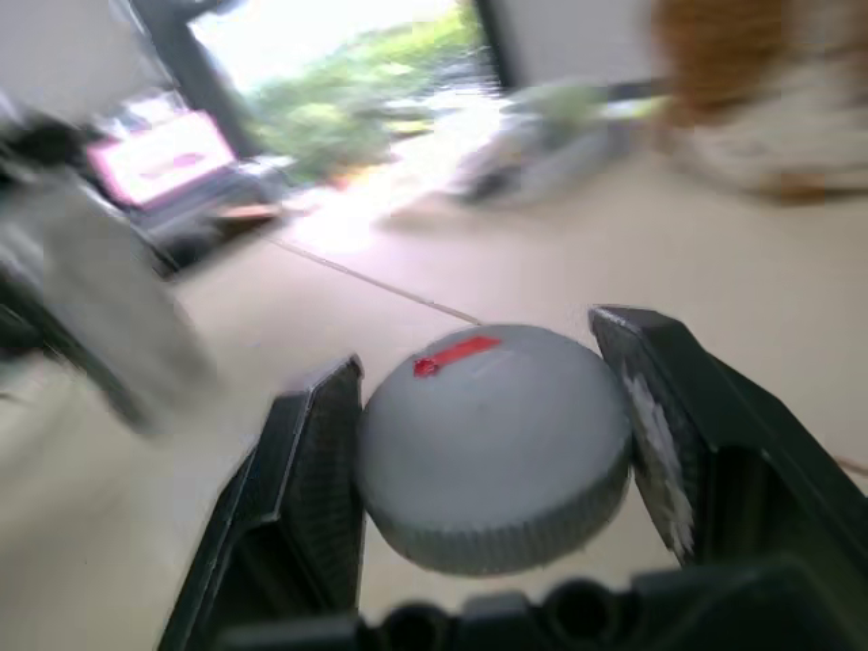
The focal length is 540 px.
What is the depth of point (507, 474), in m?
0.075
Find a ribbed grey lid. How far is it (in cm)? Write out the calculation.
Position in the image: (495, 457)
Opposite edges: (358, 450), (628, 450)
Size in the image = 628 - 358 = 270 px
Actual size: about 4.1 cm
Distance = focal length * actual size / size in the image = 540 * 4.1 / 270 = 8.2 cm
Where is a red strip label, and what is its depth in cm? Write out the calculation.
Position in the image: (426, 366)
Opposite edges: (414, 372), (496, 339)
Size in the image = sqrt((496 - 414)^2 + (372 - 339)^2) = 88 px
Actual size: about 1.7 cm
Distance = focal length * actual size / size in the image = 540 * 1.7 / 88 = 10.4 cm
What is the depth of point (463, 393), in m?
0.088
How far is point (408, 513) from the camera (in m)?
0.074
